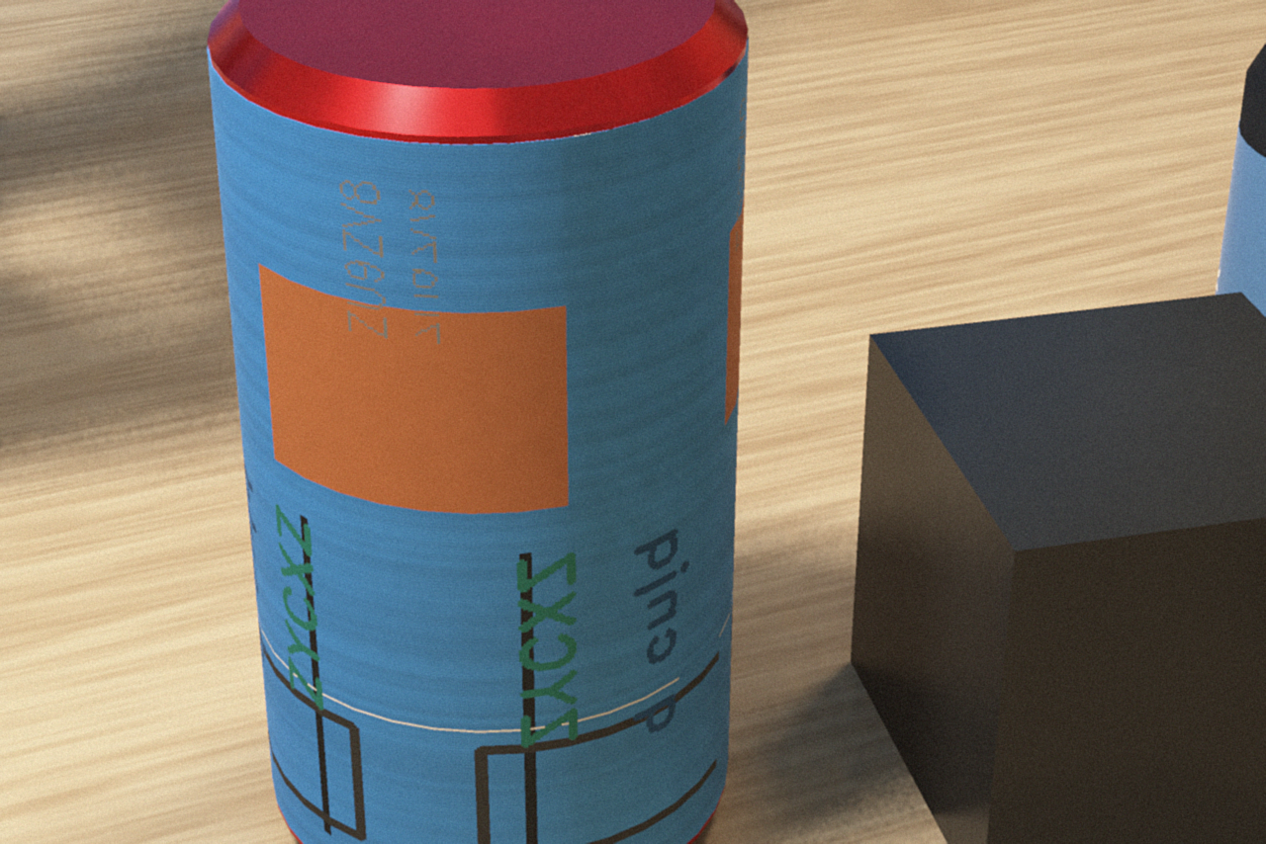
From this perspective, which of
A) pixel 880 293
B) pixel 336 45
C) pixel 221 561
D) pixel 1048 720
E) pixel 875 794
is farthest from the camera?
pixel 880 293

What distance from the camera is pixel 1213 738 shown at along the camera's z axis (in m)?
0.338

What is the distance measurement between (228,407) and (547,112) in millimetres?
195

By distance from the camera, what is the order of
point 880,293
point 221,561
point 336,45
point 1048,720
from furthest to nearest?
point 880,293 → point 221,561 → point 1048,720 → point 336,45

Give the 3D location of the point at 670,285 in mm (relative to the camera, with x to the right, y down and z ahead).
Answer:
(4, -16, 298)

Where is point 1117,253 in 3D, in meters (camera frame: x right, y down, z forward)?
(0.100, -0.035, 0.516)

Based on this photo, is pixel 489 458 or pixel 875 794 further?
pixel 875 794

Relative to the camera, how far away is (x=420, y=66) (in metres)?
0.285

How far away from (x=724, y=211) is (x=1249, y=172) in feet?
0.527

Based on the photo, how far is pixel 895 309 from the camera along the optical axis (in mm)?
494

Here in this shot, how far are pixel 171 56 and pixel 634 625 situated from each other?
1.077 feet

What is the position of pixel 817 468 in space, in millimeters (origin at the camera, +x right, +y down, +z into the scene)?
(33, 8, 442)

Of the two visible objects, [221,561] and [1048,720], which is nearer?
[1048,720]

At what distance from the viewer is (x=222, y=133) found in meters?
0.299

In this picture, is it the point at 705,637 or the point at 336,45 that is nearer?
the point at 336,45

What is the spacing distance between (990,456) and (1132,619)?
0.029m

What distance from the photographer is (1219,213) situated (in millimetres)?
532

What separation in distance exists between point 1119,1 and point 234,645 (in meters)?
0.340

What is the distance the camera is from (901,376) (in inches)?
13.86

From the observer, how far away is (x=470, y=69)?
11.17 inches

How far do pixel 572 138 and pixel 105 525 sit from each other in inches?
6.88

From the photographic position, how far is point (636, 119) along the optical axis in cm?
28.3

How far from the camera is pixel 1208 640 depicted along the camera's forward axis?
1.079 ft
